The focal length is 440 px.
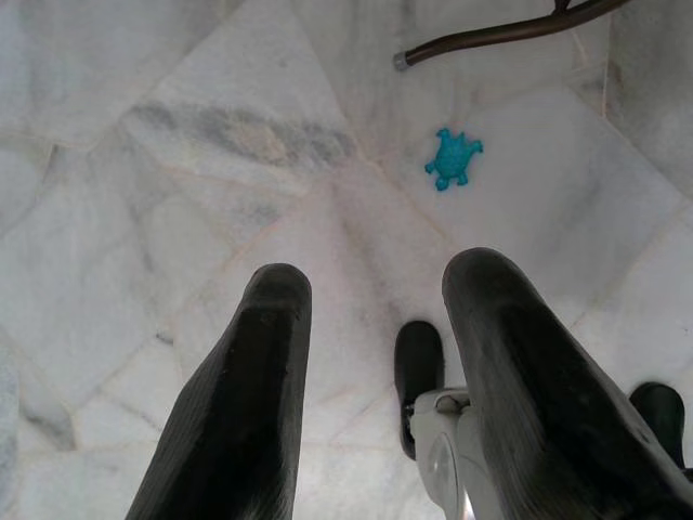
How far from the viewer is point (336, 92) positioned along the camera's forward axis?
0.689m

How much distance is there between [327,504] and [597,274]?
20.00 inches

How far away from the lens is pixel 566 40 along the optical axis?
2.168ft

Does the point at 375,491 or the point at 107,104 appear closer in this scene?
the point at 375,491

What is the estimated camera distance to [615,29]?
0.656m

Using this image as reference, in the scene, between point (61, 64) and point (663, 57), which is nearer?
point (663, 57)

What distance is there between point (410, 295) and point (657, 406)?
36.3 centimetres

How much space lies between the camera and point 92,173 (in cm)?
73.3

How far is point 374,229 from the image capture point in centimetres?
66.6

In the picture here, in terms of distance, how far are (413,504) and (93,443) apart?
1.623ft

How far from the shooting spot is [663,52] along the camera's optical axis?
0.648 metres

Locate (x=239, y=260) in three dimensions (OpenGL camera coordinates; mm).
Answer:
(-166, 0, -689)

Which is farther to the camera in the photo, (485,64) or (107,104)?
(107,104)

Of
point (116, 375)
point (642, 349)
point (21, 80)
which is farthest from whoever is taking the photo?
point (21, 80)

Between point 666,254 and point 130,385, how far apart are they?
2.656ft

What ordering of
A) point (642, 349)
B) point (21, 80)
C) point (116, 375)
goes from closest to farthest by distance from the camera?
point (642, 349), point (116, 375), point (21, 80)

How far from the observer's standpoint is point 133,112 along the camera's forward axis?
73.2cm

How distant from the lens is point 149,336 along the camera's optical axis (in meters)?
0.699

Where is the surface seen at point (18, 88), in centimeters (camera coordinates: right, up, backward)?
(-56.0, 29.3, -76.9)

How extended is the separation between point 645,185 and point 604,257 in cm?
11.7

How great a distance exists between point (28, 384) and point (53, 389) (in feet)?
0.145

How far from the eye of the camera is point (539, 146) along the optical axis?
2.137ft

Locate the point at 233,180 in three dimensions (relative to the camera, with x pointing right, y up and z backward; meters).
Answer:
(-0.179, 0.124, -0.699)
